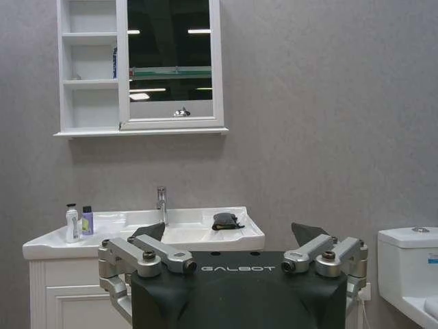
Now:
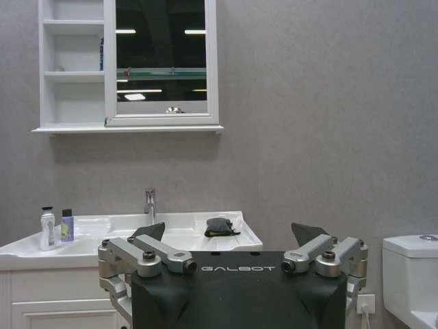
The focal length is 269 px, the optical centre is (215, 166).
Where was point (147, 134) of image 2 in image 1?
[157, 136]
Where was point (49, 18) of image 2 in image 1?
[67, 31]
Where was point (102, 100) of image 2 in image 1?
[116, 105]
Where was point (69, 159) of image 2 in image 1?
[86, 160]
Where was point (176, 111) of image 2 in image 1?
[183, 114]
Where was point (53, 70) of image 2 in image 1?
[71, 79]
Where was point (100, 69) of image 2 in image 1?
[114, 77]
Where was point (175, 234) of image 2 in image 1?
[184, 228]
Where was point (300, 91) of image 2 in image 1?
[299, 94]
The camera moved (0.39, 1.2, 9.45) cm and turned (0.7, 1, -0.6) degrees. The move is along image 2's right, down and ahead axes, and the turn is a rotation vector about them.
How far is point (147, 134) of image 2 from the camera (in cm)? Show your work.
Match in image 1: (157, 136)
Lens distortion: small
Without the rotation = (157, 136) rotated by (-0.7, -1, 0.6) degrees = (152, 139)
Disparity in x = 152 − 147 = 5 px, too small to triangulate
Depth by eye ≈ 118.6 cm
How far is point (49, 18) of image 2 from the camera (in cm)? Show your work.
Match in image 1: (67, 31)
Lens distortion: small
Without the rotation = (67, 31) rotated by (-0.7, -1, 0.6) degrees = (63, 32)
Disparity in x = 63 − 49 = 14 px
Pixels from centre = 63 − 215 = -152 px
Depth = (focal length × move right − pixels from centre × move ahead) / disparity = (269 × 0.39 − (-152) × 9.45) / 14 = (104.91 − (-1436.4)) / 14 = 1541.31 / 14 = 110.1 cm
